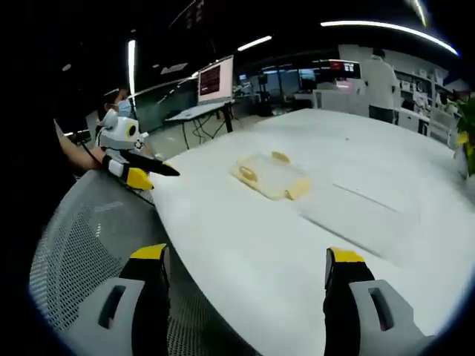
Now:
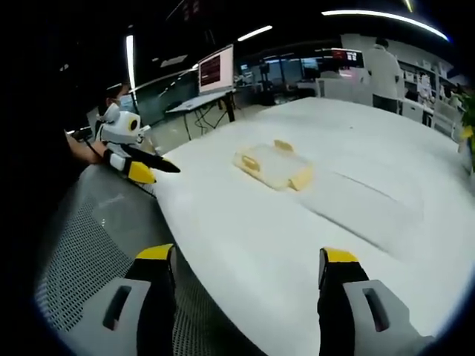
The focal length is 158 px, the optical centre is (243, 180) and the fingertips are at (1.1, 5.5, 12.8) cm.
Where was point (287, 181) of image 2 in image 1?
[284, 191]
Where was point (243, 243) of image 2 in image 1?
[242, 251]
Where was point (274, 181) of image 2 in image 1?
[271, 191]
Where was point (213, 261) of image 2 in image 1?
[212, 268]
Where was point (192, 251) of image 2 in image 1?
[191, 258]
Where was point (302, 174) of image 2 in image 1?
[298, 184]
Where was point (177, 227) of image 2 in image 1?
[176, 234]
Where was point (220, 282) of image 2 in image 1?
[219, 289]
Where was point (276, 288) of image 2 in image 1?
[276, 295]
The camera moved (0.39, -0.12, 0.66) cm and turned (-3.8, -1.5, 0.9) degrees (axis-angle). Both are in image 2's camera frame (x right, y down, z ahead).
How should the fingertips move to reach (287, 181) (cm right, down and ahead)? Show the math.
Match in image 1: (284, 191)
Lens distortion: small
Corrected for the turn = (284, 191) rotated by (3.8, 1.5, -0.9) degrees = (288, 180)
Shift in x = 288 − 287 = 1 px, too small to triangulate
Estimated depth ≈ 28.0 cm
Right of the camera ≈ 8.1 cm
Down from the camera ≈ 0.2 cm
Offset = (right, down, depth) − fingertips = (8.1, 0.2, 28.0) − (1.1, 5.5, 12.8) = (7.0, -5.3, 15.2) cm
Would closing now pinch that exact spot? no
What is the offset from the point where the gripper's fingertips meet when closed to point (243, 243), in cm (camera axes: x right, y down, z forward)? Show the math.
Match in image 1: (242, 251)
Lens distortion: small
Corrected for the turn = (242, 251) rotated by (3.8, 1.5, -0.9) degrees = (247, 239)
Shift in x = 247 − 243 = 4 px, too small to triangulate
Estimated depth ≈ 19.9 cm
Right of the camera ≈ 0.1 cm
Down from the camera ≈ 8.5 cm
Offset = (right, down, depth) − fingertips = (0.1, 8.5, 19.9) − (1.1, 5.5, 12.8) = (-1.0, 3.0, 7.1) cm
Would closing now pinch that exact spot? no
